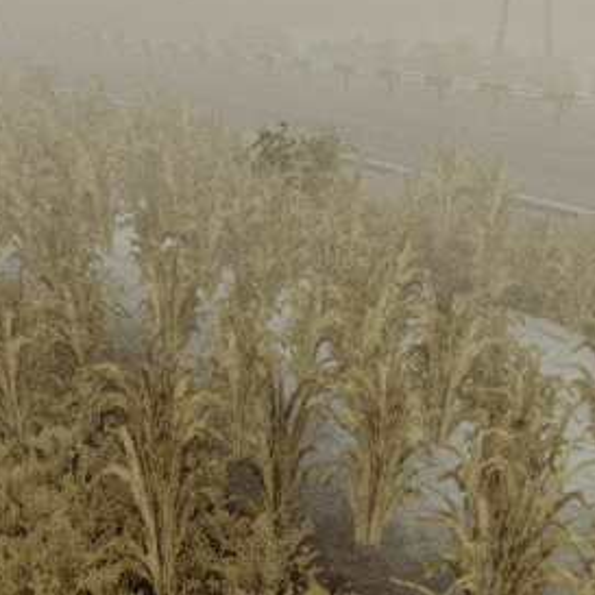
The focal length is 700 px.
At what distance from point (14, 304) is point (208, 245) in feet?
10.5

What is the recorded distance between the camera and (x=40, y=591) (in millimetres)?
4962

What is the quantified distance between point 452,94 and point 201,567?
72.5 feet

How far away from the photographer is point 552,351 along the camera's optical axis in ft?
31.5

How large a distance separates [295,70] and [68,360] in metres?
24.2

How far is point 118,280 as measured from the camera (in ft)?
36.6

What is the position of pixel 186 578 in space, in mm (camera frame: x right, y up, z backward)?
(-941, -2333, -5816)

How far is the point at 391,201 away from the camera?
1400 cm

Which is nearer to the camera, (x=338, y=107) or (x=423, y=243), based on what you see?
(x=423, y=243)

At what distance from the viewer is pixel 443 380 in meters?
6.95

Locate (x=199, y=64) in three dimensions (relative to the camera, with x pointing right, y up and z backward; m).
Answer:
(-4.53, 10.64, -31.31)

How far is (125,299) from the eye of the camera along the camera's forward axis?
10514mm

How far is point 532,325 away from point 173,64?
78.4 ft

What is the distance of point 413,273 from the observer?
8.52 m

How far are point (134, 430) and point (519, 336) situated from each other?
20.9 ft

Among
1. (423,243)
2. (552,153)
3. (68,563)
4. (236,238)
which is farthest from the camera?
(552,153)

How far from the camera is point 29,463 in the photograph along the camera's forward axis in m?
6.43

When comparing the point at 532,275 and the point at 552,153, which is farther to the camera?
the point at 552,153

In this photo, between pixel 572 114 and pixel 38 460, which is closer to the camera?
pixel 38 460

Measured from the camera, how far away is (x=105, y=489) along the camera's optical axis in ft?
20.7

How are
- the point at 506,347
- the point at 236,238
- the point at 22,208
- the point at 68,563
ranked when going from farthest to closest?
the point at 236,238 > the point at 22,208 > the point at 506,347 > the point at 68,563

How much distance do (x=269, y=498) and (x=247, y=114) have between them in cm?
1633

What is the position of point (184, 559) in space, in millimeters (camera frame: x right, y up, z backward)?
(-933, -2112, -5655)
